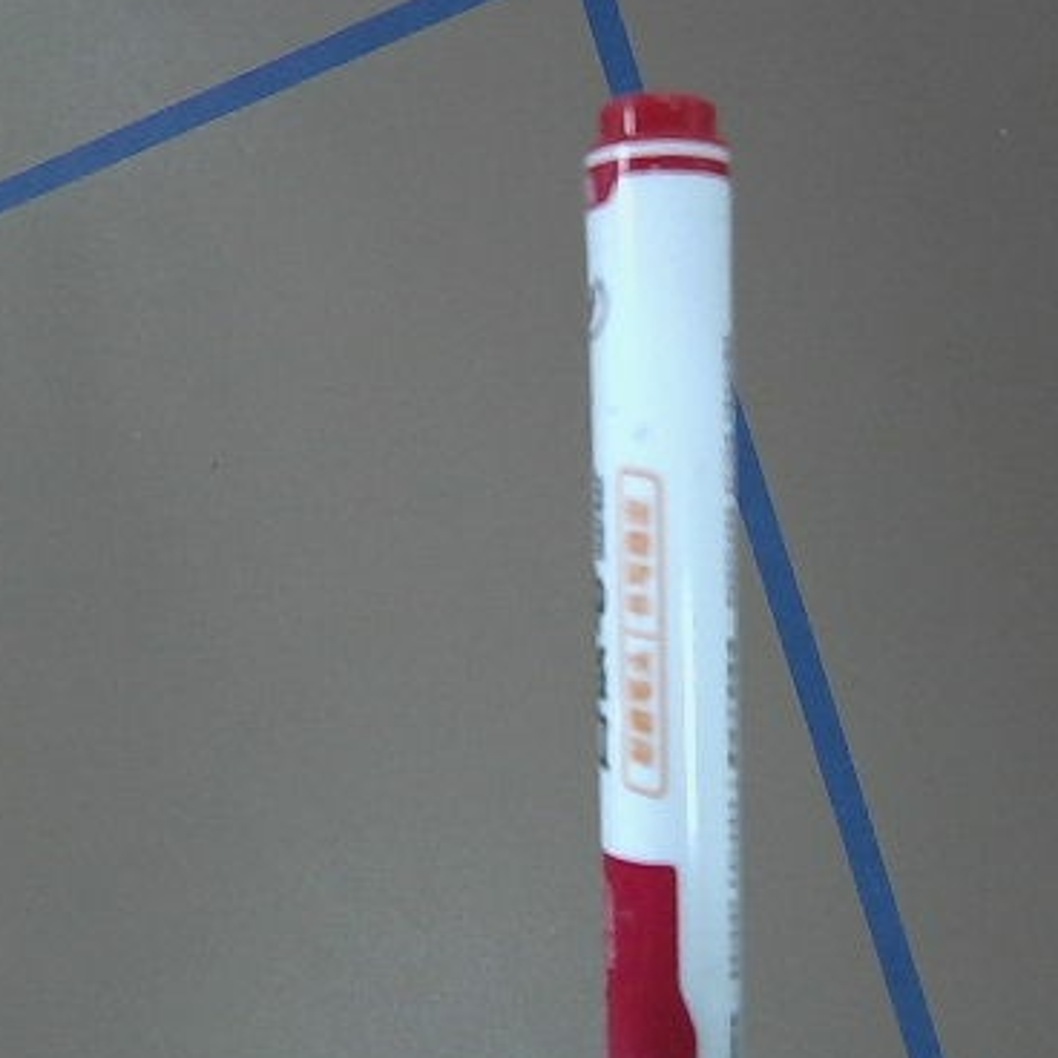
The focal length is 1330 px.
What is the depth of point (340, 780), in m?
0.455
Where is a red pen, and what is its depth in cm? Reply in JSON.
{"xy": [654, 674], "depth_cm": 12.6}
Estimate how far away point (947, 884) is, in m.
0.404
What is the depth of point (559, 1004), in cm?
44.3
